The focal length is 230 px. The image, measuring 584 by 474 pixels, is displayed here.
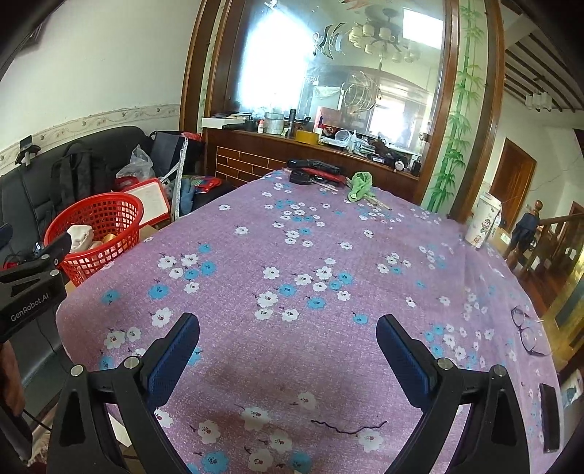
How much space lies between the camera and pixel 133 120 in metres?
1.046

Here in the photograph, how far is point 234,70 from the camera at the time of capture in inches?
41.26

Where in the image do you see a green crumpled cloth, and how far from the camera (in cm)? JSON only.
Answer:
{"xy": [360, 186], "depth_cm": 63.2}

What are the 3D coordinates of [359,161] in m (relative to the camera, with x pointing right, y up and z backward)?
(0.305, 0.387, -0.867)

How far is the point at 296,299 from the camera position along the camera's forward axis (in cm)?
27.5

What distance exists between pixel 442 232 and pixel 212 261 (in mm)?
662

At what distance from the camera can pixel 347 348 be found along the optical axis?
225 millimetres

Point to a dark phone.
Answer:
(549, 416)

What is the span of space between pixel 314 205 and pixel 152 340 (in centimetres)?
45.0

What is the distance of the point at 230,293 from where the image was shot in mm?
264

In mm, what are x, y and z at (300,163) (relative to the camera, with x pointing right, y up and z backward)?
(43, 298, -716)

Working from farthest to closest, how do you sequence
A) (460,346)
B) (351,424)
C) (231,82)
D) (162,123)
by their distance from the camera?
(162,123) > (231,82) > (460,346) > (351,424)

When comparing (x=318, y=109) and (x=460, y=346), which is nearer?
(x=460, y=346)

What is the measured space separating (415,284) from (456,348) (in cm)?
14.2

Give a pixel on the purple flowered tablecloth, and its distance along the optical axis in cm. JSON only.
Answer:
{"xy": [328, 255], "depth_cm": 36.9}

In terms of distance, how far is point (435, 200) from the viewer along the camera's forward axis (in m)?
0.952

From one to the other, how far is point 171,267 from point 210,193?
86.2 cm

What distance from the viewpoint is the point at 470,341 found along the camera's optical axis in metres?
0.238

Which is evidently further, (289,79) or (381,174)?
(289,79)

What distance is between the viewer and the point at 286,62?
93.3 cm

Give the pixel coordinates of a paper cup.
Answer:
(483, 226)
